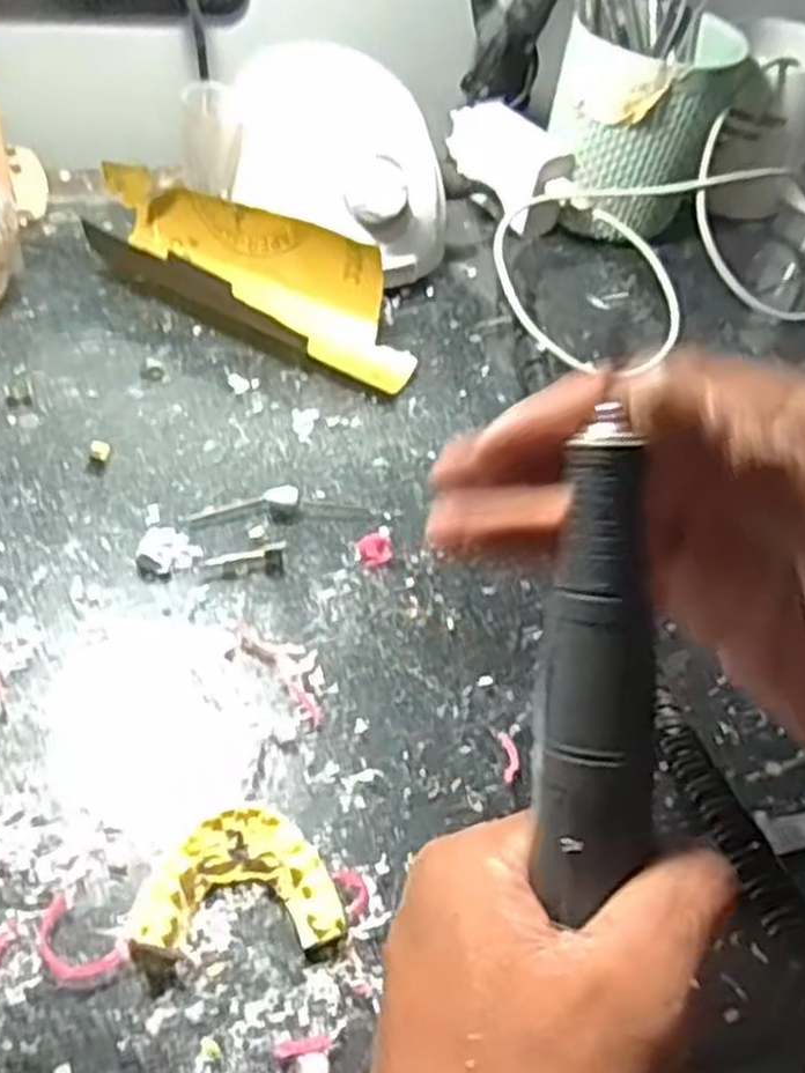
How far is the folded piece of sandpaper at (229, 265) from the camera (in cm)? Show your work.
Edges: (83, 222), (413, 377)
Physical size ≈ 19.1 cm
Apparent size = √((413 − 83)² + (377 − 222)²) = 365 px
Focal length ≈ 920 px
Depth = focal length × physical size ÷ apparent size = 920 × 19.1 ÷ 365 = 48.1 cm
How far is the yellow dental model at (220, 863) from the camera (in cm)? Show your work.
Edges: (128, 916), (347, 916)
Physical size ≈ 6.7 cm
Apparent size = 347 − 128 = 219 px
Depth = focal length × physical size ÷ apparent size = 920 × 6.7 ÷ 219 = 28.1 cm
